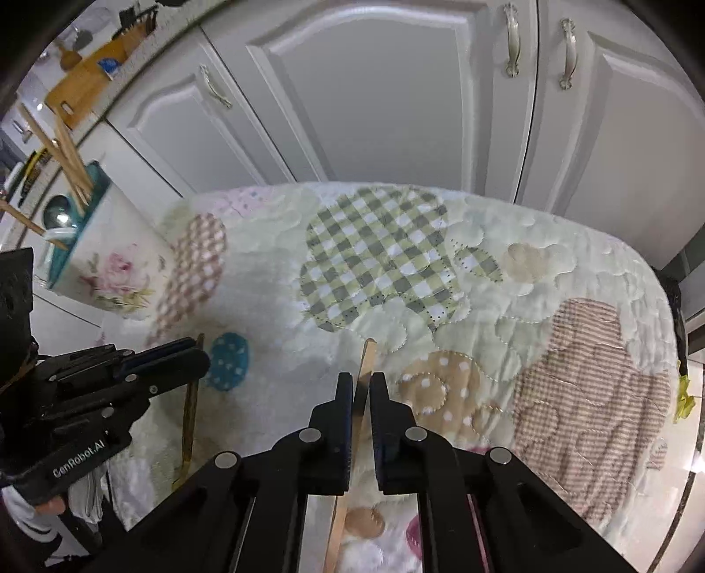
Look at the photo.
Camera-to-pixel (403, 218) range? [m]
0.171 m
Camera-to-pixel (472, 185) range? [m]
0.413 m
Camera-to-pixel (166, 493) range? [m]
0.143 m
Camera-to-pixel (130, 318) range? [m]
0.216 m
